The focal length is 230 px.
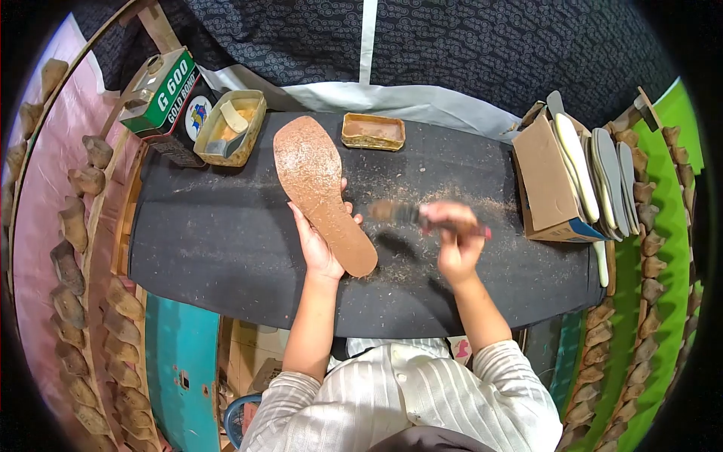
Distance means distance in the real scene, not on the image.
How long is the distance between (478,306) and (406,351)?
0.416 feet

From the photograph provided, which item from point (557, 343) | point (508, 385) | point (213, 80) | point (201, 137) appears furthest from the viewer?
point (557, 343)

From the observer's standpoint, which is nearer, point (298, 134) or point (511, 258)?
point (298, 134)

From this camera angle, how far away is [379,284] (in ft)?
1.35

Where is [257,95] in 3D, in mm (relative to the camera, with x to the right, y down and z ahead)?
(-214, -290, 419)

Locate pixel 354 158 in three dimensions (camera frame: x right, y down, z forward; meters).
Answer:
(-0.001, -0.144, 0.474)

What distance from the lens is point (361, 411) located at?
7.43 inches

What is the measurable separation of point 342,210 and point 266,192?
9.29 inches

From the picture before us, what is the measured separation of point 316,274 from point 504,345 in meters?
0.33

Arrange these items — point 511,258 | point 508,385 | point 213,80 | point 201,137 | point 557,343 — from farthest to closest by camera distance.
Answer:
point 557,343 → point 213,80 → point 511,258 → point 201,137 → point 508,385

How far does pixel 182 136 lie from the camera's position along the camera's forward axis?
0.34 meters

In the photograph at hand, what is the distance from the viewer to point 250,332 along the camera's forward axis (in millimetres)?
1158

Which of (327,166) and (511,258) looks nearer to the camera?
(327,166)

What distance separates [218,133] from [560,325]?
4.543ft

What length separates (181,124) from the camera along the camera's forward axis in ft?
1.05

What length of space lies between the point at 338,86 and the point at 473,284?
0.61 m

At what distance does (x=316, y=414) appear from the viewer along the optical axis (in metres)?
0.19

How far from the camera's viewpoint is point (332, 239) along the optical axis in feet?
1.04

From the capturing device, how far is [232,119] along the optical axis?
1.477ft

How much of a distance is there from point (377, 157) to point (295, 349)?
40.3 cm

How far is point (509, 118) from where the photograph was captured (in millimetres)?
612

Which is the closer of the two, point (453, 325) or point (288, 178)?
point (288, 178)

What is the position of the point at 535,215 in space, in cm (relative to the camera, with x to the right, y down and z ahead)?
(38.2, -2.4, 38.3)
